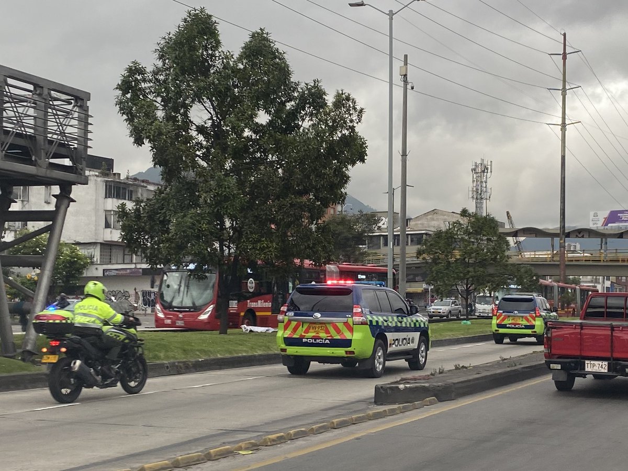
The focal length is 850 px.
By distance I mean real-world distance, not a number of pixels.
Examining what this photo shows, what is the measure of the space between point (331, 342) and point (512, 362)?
390cm

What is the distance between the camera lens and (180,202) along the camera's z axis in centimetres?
2511

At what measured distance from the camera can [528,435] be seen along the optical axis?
31.9 ft

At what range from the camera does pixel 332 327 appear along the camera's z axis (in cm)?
1666

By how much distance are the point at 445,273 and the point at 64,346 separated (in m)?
41.5

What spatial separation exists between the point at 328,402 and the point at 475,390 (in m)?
2.57

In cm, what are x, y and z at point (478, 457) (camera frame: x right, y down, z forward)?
(160, 216, 825)

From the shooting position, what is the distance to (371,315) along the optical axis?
671 inches

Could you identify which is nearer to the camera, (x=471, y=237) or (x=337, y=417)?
(x=337, y=417)

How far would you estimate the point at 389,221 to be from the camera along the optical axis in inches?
1300

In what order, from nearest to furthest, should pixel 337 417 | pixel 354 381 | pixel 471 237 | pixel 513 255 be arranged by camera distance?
1. pixel 337 417
2. pixel 354 381
3. pixel 471 237
4. pixel 513 255

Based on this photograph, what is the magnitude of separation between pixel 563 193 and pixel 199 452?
166ft

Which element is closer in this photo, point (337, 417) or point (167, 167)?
point (337, 417)

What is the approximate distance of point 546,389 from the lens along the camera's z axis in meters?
15.0

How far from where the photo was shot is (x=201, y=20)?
81.9ft

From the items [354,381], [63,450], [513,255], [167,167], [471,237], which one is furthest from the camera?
[513,255]

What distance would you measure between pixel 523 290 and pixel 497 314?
97.3 feet

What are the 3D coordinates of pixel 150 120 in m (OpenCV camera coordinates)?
(-4.66, -3.30, 24.30)

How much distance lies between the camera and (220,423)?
1072 centimetres

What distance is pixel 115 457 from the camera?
27.5 ft

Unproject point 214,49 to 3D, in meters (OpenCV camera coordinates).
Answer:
(-2.98, -5.57, 25.42)

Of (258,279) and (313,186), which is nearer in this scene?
(313,186)

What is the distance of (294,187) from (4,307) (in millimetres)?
9861
